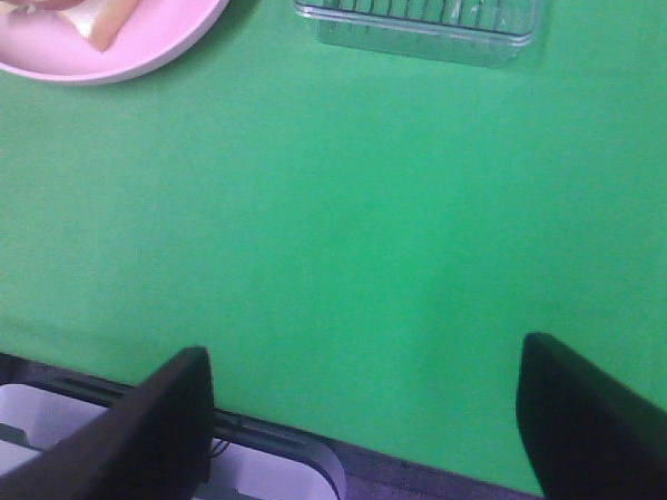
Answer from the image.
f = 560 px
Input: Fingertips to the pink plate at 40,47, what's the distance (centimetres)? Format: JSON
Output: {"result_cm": 33.6}
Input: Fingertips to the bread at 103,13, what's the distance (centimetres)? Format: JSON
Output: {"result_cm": 31.6}
